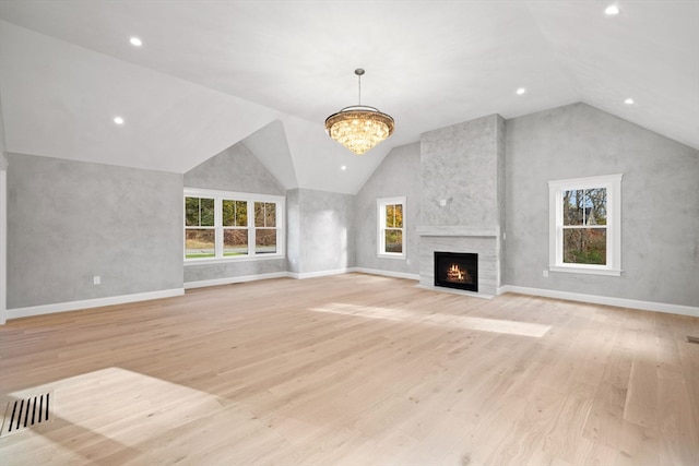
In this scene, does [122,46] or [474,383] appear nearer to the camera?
[474,383]

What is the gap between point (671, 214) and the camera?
4469 millimetres

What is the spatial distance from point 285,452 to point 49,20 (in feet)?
15.5

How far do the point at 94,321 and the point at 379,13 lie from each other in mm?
5326

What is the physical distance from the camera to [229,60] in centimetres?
387

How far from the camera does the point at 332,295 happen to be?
5.90m

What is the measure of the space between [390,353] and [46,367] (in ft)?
10.7

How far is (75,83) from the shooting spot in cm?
396

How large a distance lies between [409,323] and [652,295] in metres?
3.88

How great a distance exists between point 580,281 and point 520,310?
4.94 feet

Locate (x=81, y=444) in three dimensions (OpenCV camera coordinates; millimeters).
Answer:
(-1569, 1240, 1761)

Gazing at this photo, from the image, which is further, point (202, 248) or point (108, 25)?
point (202, 248)

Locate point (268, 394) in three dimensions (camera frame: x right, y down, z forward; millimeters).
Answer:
(-622, 1235, 2299)

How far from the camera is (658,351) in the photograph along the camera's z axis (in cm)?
308

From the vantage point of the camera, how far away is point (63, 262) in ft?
15.6

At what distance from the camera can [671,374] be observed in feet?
8.54

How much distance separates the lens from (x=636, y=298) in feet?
15.5

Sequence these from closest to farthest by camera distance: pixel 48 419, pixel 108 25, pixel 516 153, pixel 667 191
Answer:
pixel 48 419 → pixel 108 25 → pixel 667 191 → pixel 516 153

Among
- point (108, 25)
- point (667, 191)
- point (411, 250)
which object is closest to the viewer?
point (108, 25)

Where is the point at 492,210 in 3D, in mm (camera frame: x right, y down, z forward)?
(2689, -433, 5676)

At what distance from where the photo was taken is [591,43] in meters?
3.01

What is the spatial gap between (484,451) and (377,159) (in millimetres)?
7339

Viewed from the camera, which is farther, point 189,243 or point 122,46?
point 189,243
